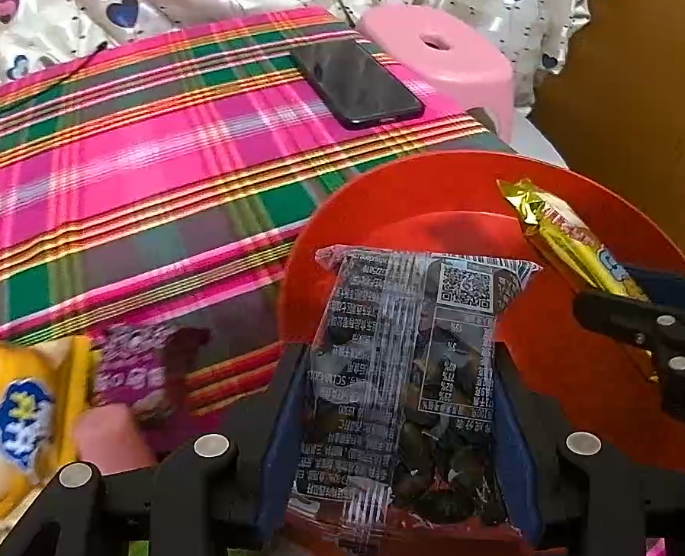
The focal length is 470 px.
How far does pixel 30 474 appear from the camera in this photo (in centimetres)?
14.3

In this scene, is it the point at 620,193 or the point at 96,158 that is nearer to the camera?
the point at 96,158

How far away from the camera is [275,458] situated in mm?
80

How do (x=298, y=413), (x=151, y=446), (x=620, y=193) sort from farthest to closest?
(x=620, y=193) → (x=151, y=446) → (x=298, y=413)

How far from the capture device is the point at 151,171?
32.5 cm

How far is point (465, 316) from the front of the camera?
111 mm

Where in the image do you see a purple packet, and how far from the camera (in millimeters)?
(151, 371), 186 millimeters

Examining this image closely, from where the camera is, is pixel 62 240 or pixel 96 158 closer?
pixel 62 240

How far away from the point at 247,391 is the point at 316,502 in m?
0.130

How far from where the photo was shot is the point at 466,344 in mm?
107

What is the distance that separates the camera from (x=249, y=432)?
0.085 meters

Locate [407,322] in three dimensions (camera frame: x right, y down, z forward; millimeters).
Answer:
(15, 11, 111)

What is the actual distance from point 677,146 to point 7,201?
40.86 inches

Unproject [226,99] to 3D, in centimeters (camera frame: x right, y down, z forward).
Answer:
(-10.8, -15.9, 39.5)

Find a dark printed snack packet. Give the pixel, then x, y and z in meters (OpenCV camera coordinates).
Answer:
(418,333), at (0.018, 0.013, 0.109)

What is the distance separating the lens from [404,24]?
2.084ft

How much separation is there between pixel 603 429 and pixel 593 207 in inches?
5.24

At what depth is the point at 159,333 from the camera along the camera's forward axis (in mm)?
199

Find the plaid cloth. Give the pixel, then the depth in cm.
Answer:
(89,195), 30.7 cm

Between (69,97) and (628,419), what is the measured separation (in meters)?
0.542
